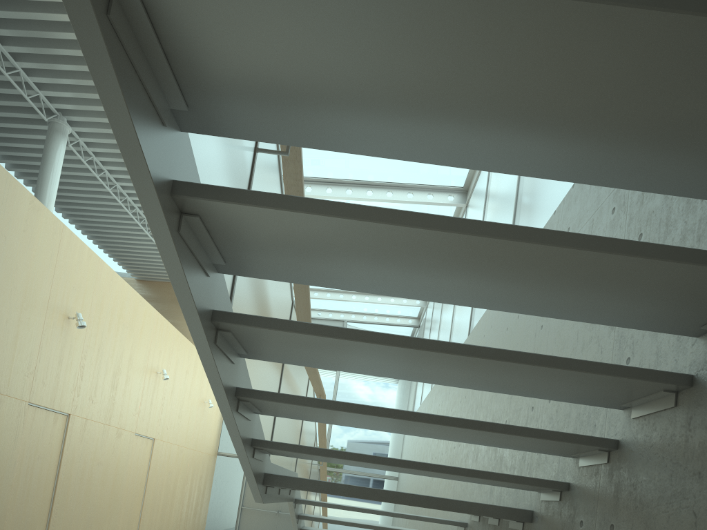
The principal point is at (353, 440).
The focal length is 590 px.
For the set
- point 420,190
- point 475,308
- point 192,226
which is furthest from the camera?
point 420,190

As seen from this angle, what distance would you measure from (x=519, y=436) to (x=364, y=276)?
974 mm

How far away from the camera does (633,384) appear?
1.89m

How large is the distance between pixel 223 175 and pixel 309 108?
690 millimetres

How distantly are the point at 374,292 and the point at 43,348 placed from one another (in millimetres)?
5967

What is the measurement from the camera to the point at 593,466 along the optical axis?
8.21 feet

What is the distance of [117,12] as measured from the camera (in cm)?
101

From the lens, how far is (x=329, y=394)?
602 inches

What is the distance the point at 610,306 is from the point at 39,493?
7.01 meters

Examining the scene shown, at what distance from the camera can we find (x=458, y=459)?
19.9ft

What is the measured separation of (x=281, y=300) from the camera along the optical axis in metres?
3.18

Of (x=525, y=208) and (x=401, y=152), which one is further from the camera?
(x=525, y=208)

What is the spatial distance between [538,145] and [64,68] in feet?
20.9

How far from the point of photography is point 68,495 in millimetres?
7634

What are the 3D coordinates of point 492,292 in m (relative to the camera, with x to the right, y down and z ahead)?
(0.40, -0.43, 1.70)

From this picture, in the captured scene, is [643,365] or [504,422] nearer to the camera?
[643,365]

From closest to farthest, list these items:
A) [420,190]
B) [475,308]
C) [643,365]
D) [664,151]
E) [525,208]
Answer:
[664,151] < [643,365] < [525,208] < [475,308] < [420,190]

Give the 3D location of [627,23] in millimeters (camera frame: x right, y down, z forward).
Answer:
(431, -656, 923)

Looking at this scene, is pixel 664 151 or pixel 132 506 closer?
pixel 664 151

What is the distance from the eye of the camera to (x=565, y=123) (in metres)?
1.17

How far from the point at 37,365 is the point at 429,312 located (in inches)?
334

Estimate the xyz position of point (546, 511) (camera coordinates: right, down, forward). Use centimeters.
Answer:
(100, 37, 303)

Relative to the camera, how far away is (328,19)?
100 centimetres
